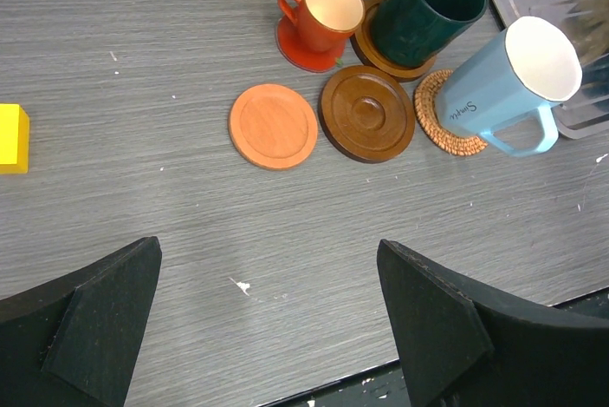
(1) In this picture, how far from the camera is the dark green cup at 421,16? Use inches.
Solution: About 13.9 in.
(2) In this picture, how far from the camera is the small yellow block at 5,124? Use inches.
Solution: About 11.4 in.
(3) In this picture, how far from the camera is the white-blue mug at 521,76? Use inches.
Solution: About 12.3 in.
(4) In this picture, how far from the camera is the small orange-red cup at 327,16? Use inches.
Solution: About 13.8 in.
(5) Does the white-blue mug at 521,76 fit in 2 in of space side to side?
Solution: No.
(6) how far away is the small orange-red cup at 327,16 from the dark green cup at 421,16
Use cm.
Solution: About 9.0 cm.
